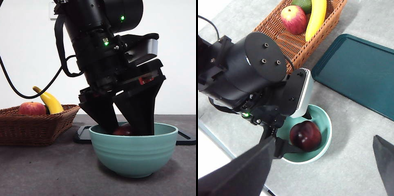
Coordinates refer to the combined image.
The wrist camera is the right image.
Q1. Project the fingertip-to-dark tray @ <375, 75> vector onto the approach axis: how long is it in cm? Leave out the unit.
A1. 32.0

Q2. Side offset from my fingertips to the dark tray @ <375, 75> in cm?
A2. right 12.3

